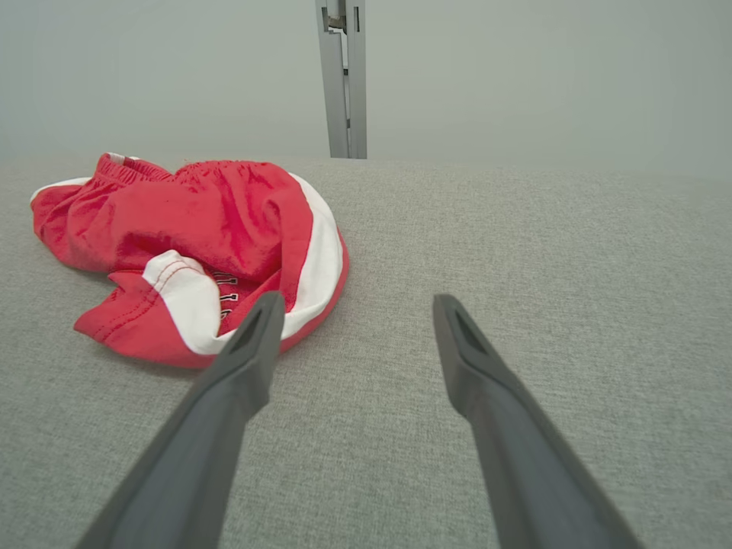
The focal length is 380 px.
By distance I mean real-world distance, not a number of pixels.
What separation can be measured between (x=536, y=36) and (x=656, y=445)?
24.22 inches

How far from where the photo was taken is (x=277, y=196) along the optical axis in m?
0.227

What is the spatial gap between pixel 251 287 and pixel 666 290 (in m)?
0.260

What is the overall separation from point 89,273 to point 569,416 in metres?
0.317

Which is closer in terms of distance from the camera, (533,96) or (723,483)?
(723,483)

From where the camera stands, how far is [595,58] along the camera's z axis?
584mm

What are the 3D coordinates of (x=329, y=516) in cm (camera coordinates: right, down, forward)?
(-1.5, 9.8, 15.1)

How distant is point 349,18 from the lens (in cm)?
60.2

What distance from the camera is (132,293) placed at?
0.202 meters

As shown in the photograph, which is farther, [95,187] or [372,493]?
[95,187]

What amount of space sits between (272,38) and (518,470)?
74.3cm

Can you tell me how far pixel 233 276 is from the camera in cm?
23.3

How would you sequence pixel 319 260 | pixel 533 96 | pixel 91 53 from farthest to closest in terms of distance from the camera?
pixel 91 53, pixel 533 96, pixel 319 260

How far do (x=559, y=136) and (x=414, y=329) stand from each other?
601 mm

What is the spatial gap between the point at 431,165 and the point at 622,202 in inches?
7.07

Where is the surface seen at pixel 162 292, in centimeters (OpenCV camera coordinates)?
(-11.1, 1.0, 19.9)

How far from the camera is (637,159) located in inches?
26.07

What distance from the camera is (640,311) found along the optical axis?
0.229 metres

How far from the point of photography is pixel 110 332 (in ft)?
0.619

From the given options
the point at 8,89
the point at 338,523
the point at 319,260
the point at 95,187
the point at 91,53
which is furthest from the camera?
the point at 8,89

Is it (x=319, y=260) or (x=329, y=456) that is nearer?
(x=329, y=456)

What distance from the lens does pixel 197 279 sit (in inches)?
8.09

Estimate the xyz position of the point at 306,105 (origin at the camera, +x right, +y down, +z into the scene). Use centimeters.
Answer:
(-11.0, -31.6, 69.6)
